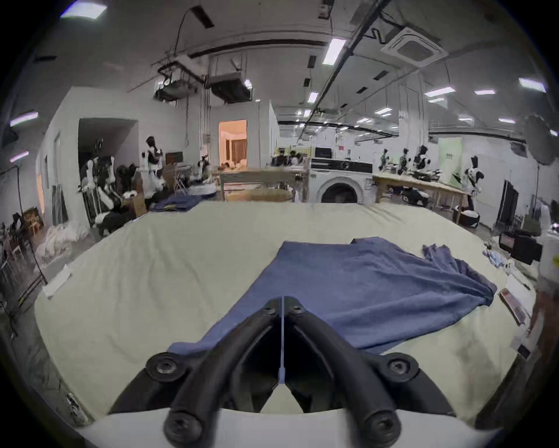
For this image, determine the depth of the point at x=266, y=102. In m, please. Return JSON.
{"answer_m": 5.086}

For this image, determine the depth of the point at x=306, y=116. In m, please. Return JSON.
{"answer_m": 7.138}

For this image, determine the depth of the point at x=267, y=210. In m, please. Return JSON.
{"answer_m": 0.842}

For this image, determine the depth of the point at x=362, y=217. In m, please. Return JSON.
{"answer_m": 0.741}

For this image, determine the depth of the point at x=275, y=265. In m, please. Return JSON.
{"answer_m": 0.397}

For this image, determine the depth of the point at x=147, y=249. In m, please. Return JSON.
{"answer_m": 0.433}

